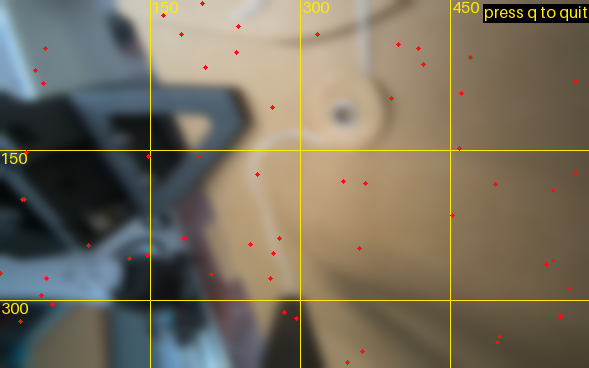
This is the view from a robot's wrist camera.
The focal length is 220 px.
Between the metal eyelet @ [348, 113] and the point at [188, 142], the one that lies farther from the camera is the point at [188, 142].
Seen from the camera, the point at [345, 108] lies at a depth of seven centimetres.
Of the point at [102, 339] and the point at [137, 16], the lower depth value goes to the point at [137, 16].
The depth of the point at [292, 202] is ten centimetres.
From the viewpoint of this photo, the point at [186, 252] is fifty-four centimetres away.
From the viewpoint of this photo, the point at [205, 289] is forty-seven centimetres away.
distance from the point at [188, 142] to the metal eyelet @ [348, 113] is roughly eight centimetres
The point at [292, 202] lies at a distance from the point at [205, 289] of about forty-seven centimetres.
